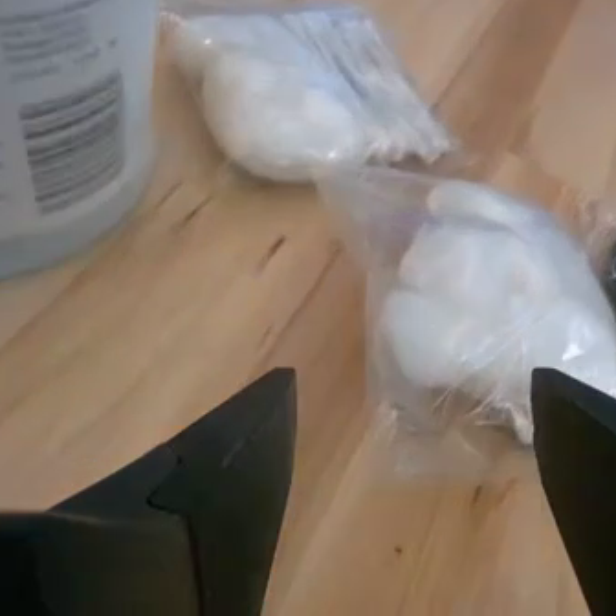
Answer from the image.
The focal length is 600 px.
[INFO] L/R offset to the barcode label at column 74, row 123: left by 7.3 cm
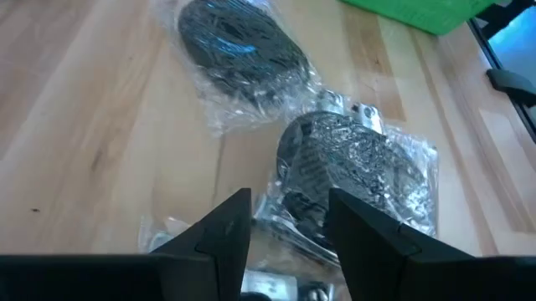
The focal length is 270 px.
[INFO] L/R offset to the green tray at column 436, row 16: right by 15.2 cm
